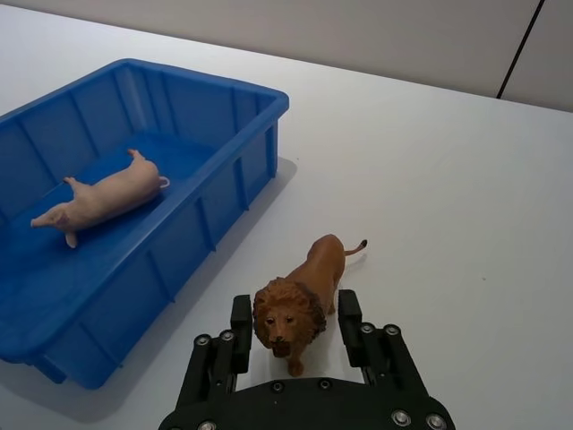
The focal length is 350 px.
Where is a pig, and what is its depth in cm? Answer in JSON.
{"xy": [106, 198], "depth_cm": 26.2}
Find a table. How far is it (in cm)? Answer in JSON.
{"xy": [465, 162], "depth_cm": 33.4}
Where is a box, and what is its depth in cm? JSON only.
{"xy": [207, 82], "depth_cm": 29.8}
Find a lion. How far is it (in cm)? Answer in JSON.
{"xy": [309, 281], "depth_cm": 17.5}
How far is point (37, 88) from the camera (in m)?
0.451
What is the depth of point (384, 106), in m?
0.408
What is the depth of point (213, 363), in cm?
14.0
